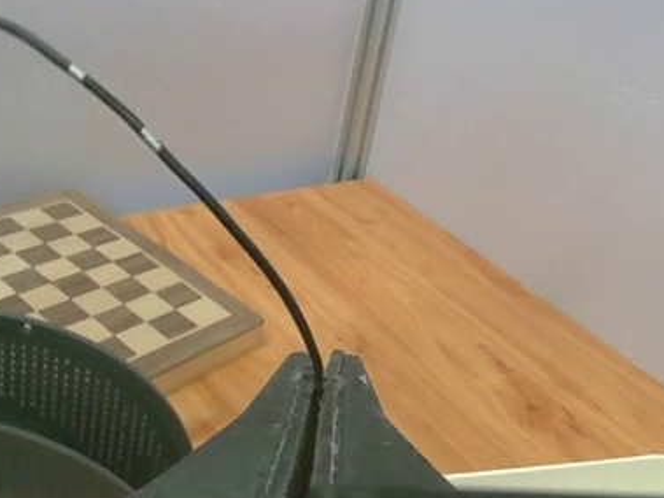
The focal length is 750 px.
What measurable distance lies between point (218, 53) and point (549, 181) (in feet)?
1.239

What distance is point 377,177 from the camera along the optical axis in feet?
3.264

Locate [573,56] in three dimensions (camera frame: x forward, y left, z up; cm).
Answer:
(72.8, -23.4, 18.4)

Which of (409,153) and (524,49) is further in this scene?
(409,153)

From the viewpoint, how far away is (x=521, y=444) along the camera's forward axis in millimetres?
597

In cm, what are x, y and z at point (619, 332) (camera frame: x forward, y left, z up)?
(73.9, -28.6, -8.3)

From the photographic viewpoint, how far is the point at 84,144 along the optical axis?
2.560ft

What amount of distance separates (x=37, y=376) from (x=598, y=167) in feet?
1.871

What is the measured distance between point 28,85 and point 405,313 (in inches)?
16.51

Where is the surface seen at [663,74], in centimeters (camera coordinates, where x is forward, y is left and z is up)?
(65.9, -29.1, 15.3)

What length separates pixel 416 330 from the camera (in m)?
0.712

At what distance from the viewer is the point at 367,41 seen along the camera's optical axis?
92.7 cm

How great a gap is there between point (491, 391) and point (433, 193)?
0.330 meters

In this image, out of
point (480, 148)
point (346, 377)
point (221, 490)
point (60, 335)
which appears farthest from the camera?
point (480, 148)

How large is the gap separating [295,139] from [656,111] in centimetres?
43.1

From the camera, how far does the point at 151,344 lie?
1.931 feet

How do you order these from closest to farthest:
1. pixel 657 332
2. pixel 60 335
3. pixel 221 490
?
pixel 221 490 < pixel 60 335 < pixel 657 332

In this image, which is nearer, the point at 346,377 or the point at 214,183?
the point at 346,377

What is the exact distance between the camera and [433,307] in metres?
0.751

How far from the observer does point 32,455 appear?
270 mm

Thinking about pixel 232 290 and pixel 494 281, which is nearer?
pixel 232 290

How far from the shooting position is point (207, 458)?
0.092 m

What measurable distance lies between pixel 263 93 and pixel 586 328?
0.445 m
